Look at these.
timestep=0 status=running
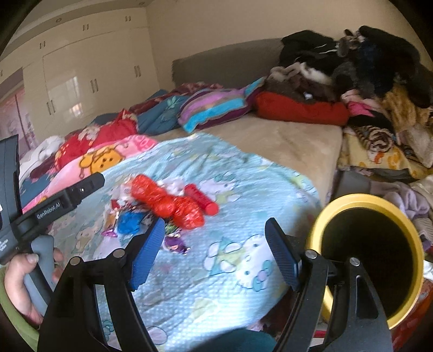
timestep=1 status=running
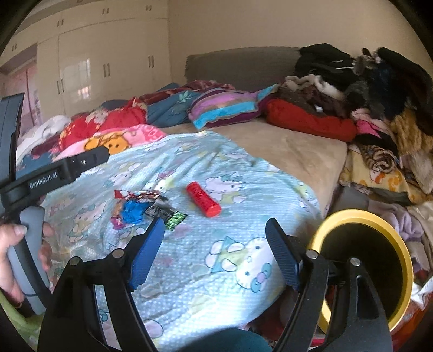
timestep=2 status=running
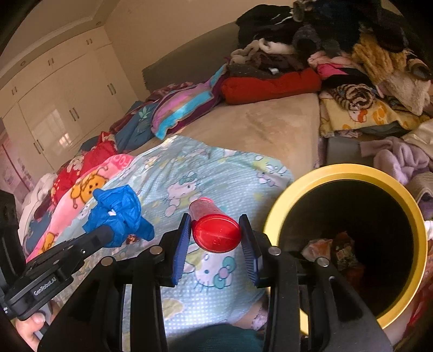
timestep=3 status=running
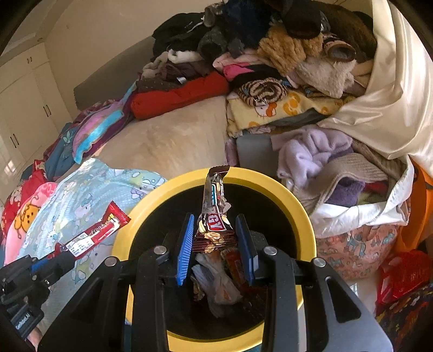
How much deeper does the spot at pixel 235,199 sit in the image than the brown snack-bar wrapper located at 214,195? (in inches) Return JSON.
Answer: {"estimate_in": 5.9}
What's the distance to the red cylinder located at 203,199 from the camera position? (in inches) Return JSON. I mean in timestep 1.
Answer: {"estimate_in": 12.5}
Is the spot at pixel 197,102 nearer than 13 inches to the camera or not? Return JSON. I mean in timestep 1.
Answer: {"estimate": false}
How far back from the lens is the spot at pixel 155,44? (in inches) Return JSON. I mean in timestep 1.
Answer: {"estimate_in": 81.7}
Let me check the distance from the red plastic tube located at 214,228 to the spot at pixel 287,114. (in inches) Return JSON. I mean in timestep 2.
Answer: {"estimate_in": 21.7}
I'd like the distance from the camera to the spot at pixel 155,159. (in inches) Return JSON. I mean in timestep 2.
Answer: {"estimate_in": 23.1}
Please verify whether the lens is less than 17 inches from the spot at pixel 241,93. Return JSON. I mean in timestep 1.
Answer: {"estimate": false}
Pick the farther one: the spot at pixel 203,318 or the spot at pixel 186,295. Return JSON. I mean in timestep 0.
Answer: {"estimate": "spot at pixel 186,295"}
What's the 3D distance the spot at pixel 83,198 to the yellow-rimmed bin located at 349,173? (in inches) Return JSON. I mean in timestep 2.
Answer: {"estimate_in": 33.6}
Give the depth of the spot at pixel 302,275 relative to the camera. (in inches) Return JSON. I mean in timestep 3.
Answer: {"estimate_in": 2.5}
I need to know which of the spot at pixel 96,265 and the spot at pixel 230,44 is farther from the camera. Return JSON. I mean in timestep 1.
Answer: {"estimate": "spot at pixel 230,44"}
